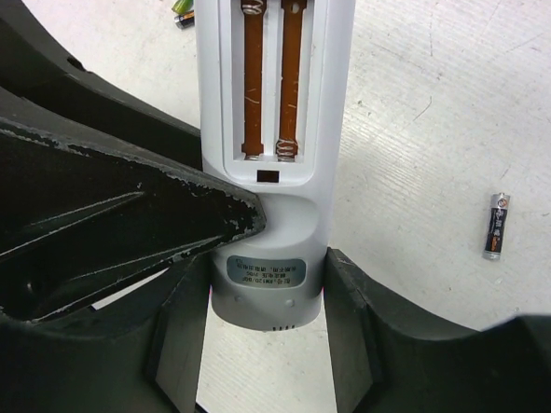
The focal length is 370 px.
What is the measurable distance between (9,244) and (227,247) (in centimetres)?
6.2

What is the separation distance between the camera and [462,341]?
0.138ft

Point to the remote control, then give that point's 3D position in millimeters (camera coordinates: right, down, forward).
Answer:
[268, 129], at (-2, -23, 110)

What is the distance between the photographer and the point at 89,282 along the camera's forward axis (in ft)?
0.365

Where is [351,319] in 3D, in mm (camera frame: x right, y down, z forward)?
(19, 28, 92)

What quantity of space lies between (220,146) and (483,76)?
0.725 feet

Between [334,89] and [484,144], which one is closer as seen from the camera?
[334,89]

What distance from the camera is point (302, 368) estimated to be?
0.903 feet

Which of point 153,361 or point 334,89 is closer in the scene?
point 153,361

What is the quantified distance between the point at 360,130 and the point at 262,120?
176 mm

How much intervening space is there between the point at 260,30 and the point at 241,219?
54 mm

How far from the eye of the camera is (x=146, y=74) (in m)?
0.327

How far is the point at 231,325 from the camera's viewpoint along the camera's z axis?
294 millimetres

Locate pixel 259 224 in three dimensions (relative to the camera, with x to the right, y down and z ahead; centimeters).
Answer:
(-0.5, 0.5, 11.2)

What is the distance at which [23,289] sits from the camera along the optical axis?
10.6 centimetres

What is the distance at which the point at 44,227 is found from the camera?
103 millimetres

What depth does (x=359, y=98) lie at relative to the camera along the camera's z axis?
27.2 cm

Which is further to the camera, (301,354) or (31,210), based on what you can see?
(301,354)
